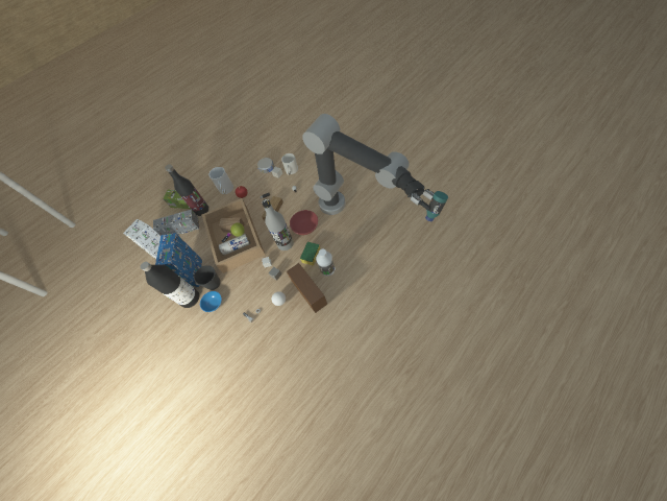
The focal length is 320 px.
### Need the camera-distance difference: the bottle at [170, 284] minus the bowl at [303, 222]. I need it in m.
-0.31 meters.

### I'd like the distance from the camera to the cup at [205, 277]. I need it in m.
1.39 meters.

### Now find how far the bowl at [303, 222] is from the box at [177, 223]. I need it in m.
0.59 meters.

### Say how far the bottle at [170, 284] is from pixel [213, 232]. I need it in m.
0.40 meters.

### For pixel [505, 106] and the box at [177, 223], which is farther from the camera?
Pixel [505, 106].

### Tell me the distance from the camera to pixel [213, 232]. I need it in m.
1.53 meters.

